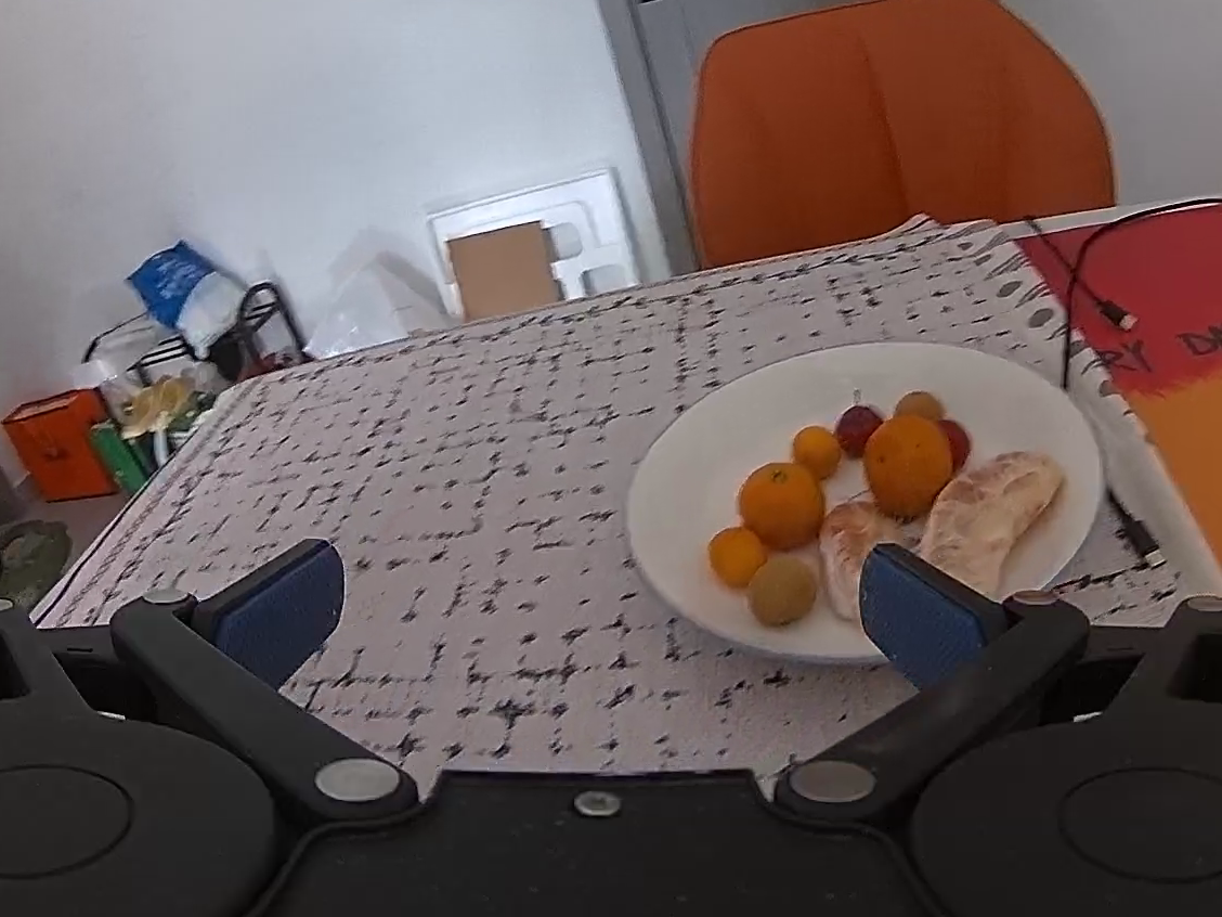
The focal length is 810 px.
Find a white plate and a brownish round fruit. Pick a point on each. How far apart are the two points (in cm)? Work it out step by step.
White plate: at (1041, 398), depth ≈ 32.3 cm
Brownish round fruit: at (781, 593), depth ≈ 29.3 cm
Offset across the image ≈ 14.7 cm
Depth offset = 32.3 − 29.3 = 3.0 cm
Distance = √(offset across the image² + depth offset²) = √(14.7² + 3.0²) = 15.0 cm
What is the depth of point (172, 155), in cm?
189.4
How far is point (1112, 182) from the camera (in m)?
0.730
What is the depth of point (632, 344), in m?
0.553
